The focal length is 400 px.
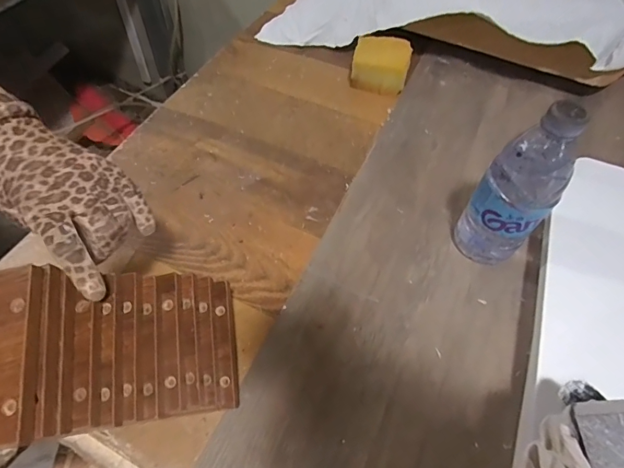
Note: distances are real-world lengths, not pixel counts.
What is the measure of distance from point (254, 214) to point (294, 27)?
416 millimetres

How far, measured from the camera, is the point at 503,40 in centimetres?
60.9

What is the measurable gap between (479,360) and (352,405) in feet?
0.454

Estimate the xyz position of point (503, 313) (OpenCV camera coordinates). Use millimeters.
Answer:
(206, 86, 438)

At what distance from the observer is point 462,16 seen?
62.3 cm

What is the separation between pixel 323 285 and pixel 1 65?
1.998 m

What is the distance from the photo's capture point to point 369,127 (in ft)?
1.986

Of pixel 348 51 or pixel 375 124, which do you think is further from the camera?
pixel 348 51

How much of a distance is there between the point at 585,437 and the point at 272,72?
0.628 metres

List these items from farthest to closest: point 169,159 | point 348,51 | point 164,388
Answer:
point 348,51 → point 169,159 → point 164,388

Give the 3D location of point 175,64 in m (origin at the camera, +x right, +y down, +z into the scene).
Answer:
(-0.521, -0.644, 1.503)

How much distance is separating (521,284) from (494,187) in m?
0.137

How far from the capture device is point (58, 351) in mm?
273

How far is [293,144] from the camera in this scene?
573 mm

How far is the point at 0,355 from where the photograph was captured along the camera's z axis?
25.0 centimetres

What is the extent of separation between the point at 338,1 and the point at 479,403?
66.4 cm

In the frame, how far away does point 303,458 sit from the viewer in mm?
350

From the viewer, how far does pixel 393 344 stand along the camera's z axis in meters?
0.409

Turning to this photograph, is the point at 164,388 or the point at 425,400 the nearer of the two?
the point at 164,388

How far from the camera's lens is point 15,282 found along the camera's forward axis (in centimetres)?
26.8

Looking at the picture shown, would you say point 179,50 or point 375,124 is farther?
point 179,50

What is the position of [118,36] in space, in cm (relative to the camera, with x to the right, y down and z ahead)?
(-79.9, -81.5, 162.7)

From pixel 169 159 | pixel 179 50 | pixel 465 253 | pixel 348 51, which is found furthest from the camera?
pixel 179 50
